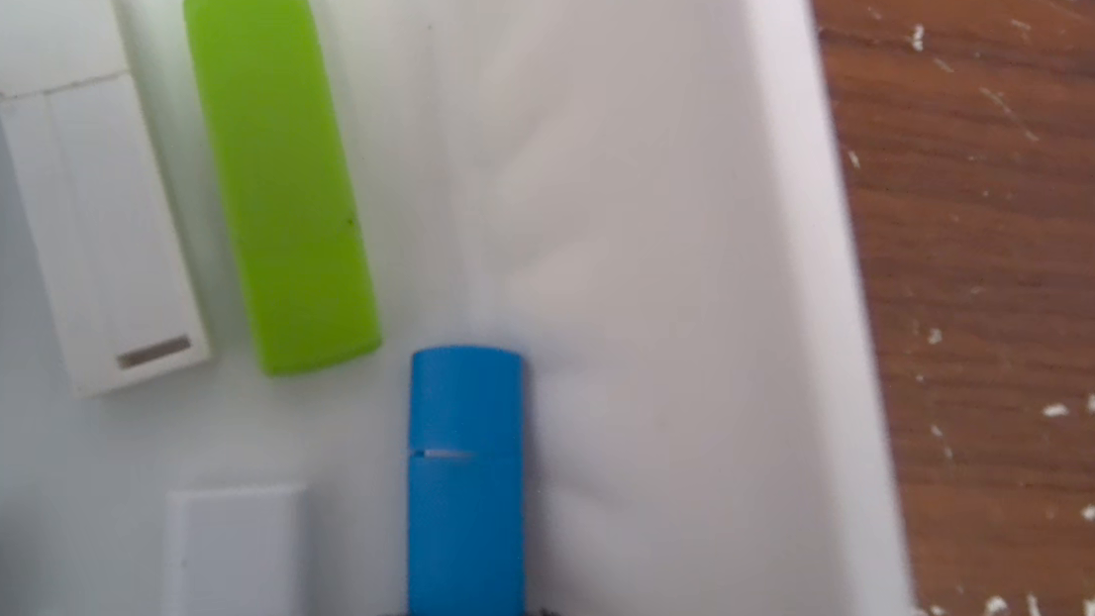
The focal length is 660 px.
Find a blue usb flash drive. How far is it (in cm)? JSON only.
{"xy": [464, 513], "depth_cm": 8.6}
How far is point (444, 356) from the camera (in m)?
0.091
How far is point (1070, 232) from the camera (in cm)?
13.9
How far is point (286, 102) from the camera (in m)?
0.098
